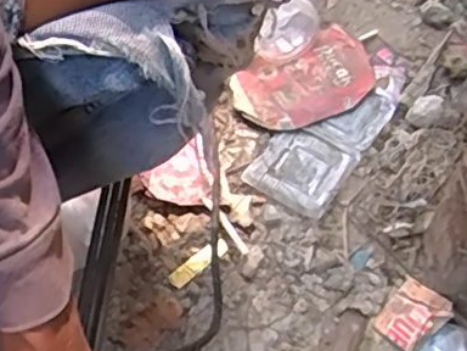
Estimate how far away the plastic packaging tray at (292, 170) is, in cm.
64.1
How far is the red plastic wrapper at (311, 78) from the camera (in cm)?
68.2
